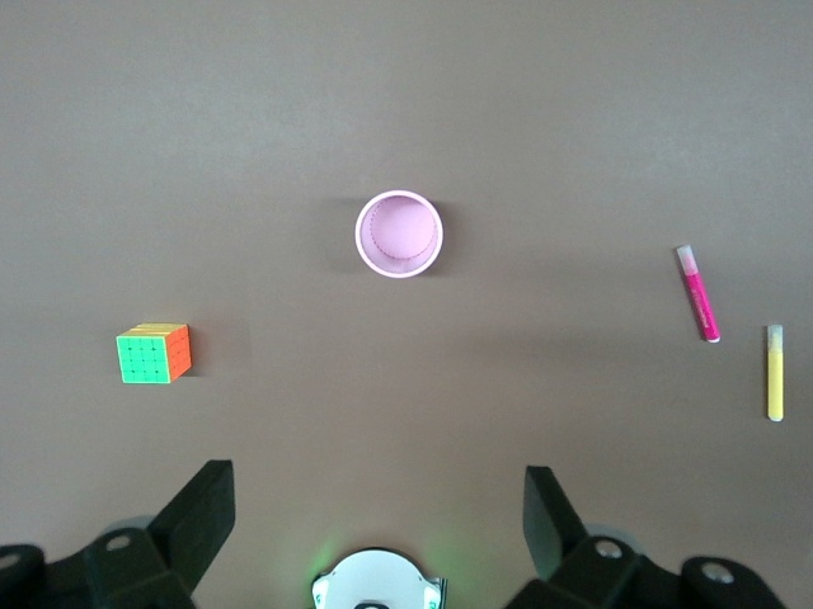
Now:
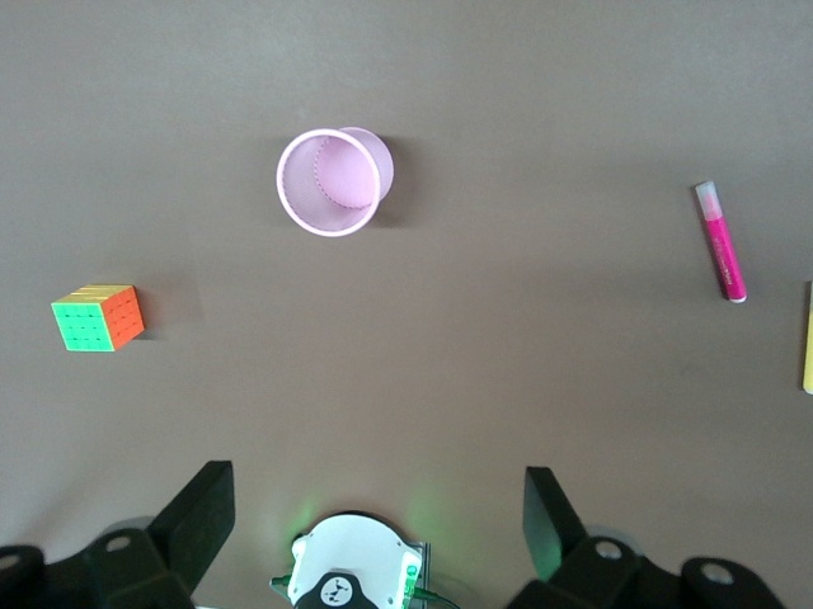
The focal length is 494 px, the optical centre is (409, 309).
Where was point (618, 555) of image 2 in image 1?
on the gripper
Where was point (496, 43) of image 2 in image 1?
[524, 134]
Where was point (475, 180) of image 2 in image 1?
[504, 239]
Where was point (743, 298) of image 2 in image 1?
[718, 339]
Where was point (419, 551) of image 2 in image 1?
[437, 587]
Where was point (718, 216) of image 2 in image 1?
[695, 271]
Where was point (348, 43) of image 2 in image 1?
[406, 127]
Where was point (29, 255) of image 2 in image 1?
[89, 295]
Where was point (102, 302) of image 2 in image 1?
[166, 336]
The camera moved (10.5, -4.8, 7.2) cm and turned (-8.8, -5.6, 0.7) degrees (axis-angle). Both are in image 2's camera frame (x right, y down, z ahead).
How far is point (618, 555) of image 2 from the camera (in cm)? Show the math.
Same point in image 1: it moves with the camera, so can't triangulate
Depth ≈ 10.2 cm
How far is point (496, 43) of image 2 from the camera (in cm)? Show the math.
Same point in image 1: (524, 134)
Lens distortion: small
Without the rotation = (524, 134) rotated by (8.8, 5.6, -0.7) degrees = (584, 34)
Shift in x = 584 − 496 = 88 px
Pixels from centre = 584 − 409 = 175 px
Depth = (focal length × move right − pixels from centre × move ahead) / shift = (494 × 10.5 − 175 × 7.2) / 88 = (5187 − 1260) / 88 = 3927 / 88 = 44.6 cm
